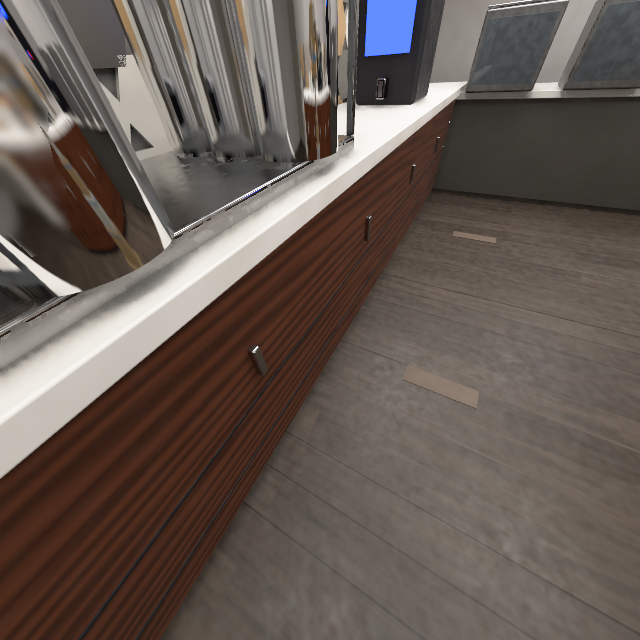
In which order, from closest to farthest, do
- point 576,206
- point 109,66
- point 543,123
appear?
1. point 109,66
2. point 543,123
3. point 576,206

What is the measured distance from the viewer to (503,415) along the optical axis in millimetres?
1131

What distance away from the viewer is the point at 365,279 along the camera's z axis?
1472 mm

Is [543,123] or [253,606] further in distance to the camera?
[543,123]

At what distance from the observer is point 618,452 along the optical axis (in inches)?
39.50

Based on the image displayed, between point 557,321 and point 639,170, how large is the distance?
6.408 ft

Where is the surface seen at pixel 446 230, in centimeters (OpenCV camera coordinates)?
(120.4, -85.2, 233.2)

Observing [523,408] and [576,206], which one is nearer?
[523,408]

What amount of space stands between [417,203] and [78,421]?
8.495 ft

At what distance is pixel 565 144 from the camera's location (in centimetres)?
222.0

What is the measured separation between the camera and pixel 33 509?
0.324 metres

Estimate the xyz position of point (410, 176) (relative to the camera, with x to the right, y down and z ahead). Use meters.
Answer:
(0.615, -0.975, 1.665)

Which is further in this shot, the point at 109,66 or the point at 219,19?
the point at 109,66

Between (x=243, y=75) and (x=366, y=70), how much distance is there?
58.51 inches

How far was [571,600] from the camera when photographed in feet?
2.444

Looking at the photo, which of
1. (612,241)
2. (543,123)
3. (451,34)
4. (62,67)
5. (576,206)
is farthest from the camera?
(451,34)

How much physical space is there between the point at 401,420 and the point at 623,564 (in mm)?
764

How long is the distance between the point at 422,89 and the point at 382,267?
1.216 meters

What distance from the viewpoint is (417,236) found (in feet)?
7.500

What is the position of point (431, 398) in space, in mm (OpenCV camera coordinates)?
(549, 386, 1206)

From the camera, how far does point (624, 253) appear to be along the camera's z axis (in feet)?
6.309

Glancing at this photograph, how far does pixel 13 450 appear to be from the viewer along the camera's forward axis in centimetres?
26.4

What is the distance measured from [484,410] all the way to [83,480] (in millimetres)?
1386
